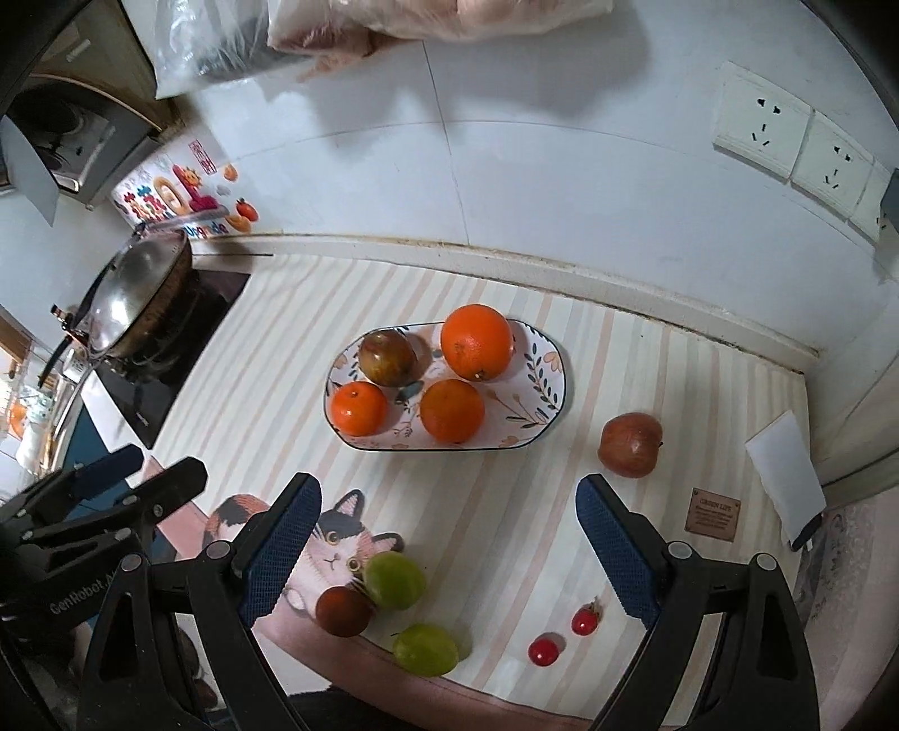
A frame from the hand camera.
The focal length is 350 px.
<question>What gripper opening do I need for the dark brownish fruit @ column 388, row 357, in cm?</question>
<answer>6.7</answer>
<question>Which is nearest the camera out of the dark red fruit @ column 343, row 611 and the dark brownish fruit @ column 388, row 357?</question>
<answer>dark red fruit</answer>
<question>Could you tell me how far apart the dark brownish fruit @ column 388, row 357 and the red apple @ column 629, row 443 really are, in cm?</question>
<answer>25.8</answer>
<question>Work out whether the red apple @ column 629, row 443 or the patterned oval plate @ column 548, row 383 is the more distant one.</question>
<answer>patterned oval plate</answer>
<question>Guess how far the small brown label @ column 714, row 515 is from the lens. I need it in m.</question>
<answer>0.274</answer>
